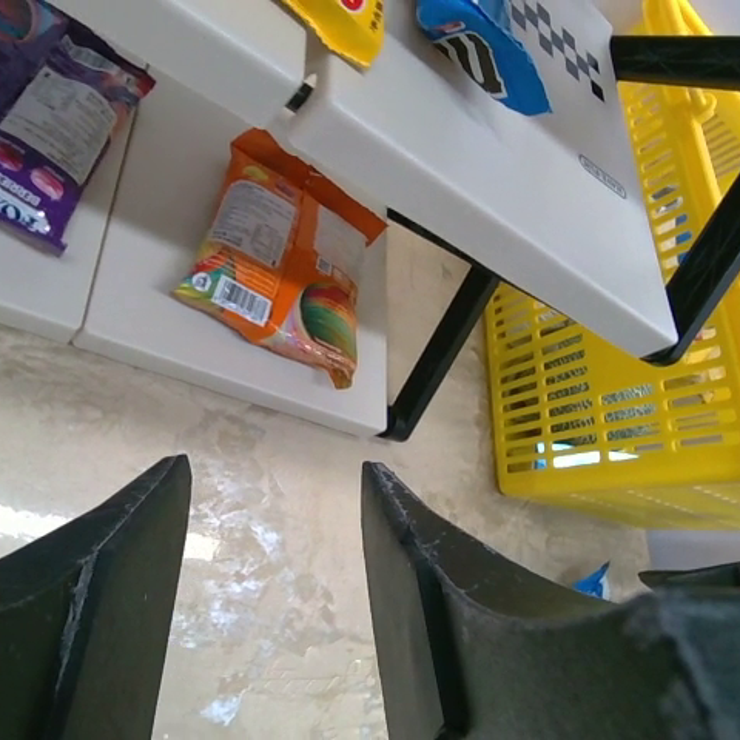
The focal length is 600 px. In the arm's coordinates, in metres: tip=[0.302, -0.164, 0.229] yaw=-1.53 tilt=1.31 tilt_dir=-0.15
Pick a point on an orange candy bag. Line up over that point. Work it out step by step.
Orange candy bag: pixel (282, 255)
Going straight down, the gripper lands at: (42, 555)
Gap right in the picture ≈ 0.101 m
Gap up in the picture ≈ 0.188 m
Picture right, in the arm's axes = (cos(yaw), sin(yaw)) = (cos(-1.53), sin(-1.53)) = (0.041, -0.999)
Picture up, in the arm's axes = (-sin(yaw), cos(yaw)) = (0.999, 0.041)
Move = gap right × picture right + gap up × picture up = 0.101 × (0.041, -0.999) + 0.188 × (0.999, 0.041) = (0.192, -0.093) m
New position = tip + move = (0.302, -0.164) + (0.192, -0.093) = (0.494, -0.257) m
Distance to move = √(0.192² + (-0.093)²) = 0.213 m
Lined up before moving (within 0.02 m)? 0.213 ≥ 0.02, so no
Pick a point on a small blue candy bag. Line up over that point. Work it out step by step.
Small blue candy bag: pixel (467, 30)
Going straight down, the gripper lands at: (42, 555)
Gap right in the picture ≈ 0.055 m
Gap up in the picture ≈ 0.163 m
Picture right, in the arm's axes = (cos(yaw), sin(yaw)) = (cos(-1.53), sin(-1.53)) = (0.041, -0.999)
Picture up, in the arm's axes = (-sin(yaw), cos(yaw)) = (0.999, 0.041)
Move = gap right × picture right + gap up × picture up = 0.055 × (0.041, -0.999) + 0.163 × (0.999, 0.041) = (0.165, -0.048) m
New position = tip + move = (0.302, -0.164) + (0.165, -0.048) = (0.467, -0.212) m
Distance to move = √(0.165² + (-0.048)²) = 0.172 m
Lined up before moving (within 0.02 m)? 0.172 ≥ 0.02, so no
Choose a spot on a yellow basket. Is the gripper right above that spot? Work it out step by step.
Yellow basket: pixel (608, 435)
Going straight down, the gripper lands at: (42, 555)
Gap right in the picture ≈ 0.372 m
Gap up in the picture ≈ 0.105 m
Picture right, in the arm's axes = (cos(yaw), sin(yaw)) = (cos(-1.53), sin(-1.53)) = (0.041, -0.999)
Picture up, in the arm's axes = (-sin(yaw), cos(yaw)) = (0.999, 0.041)
Move = gap right × picture right + gap up × picture up = 0.372 × (0.041, -0.999) + 0.105 × (0.999, 0.041) = (0.120, -0.367) m
New position = tip + move = (0.302, -0.164) + (0.120, -0.367) = (0.422, -0.531) m
Distance to move = √(0.120² + (-0.367)²) = 0.386 m
Lined up (within 0.02 m)? 0.386 ≥ 0.02, so no
